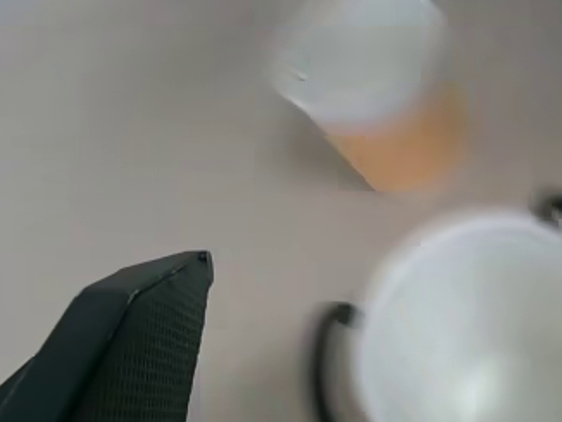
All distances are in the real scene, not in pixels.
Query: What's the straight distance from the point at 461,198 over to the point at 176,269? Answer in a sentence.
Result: I'd say 24.8 centimetres.
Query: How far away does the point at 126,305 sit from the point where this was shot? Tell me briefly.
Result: Roughly 7.6 centimetres.
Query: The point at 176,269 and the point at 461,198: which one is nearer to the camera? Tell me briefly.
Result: the point at 176,269
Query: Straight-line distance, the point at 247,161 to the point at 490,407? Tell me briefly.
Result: 19.6 centimetres
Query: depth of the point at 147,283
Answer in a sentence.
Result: I'd estimate 8.3 centimetres.
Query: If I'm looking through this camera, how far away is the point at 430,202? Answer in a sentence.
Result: The point at 430,202 sits about 32.5 centimetres away.
